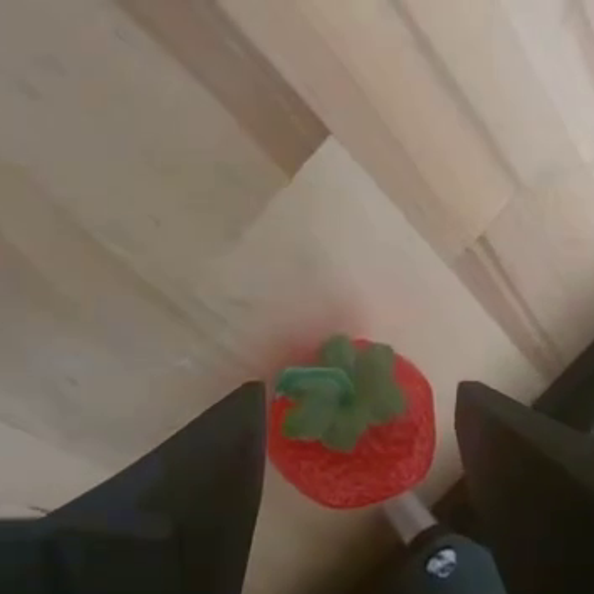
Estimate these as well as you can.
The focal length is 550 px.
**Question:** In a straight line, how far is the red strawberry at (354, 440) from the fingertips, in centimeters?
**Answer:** 1.0 centimeters, roughly.

